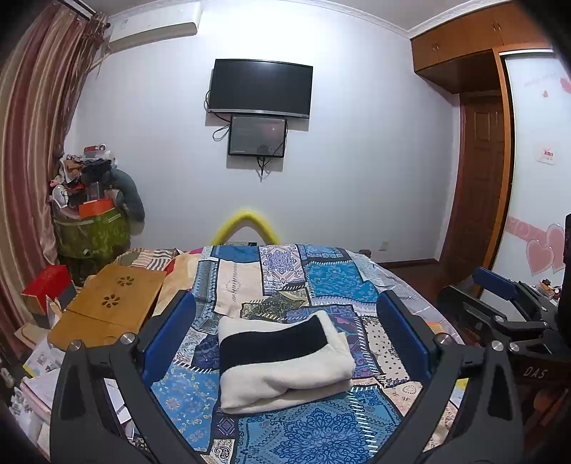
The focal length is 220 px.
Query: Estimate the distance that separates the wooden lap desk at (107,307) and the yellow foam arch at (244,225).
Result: Roughly 1.22 m
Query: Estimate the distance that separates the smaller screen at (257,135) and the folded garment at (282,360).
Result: Roughly 1.42 m
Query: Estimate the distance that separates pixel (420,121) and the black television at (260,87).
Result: Roughly 1.52 m
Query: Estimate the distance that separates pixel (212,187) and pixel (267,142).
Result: Roughly 0.52 m
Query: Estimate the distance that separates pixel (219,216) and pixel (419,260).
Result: Roughly 2.13 m
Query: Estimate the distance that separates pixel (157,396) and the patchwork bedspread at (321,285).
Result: Roughly 0.60 m
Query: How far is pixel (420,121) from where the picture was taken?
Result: Roughly 1.65 m
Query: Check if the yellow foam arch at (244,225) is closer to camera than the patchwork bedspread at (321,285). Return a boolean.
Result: False
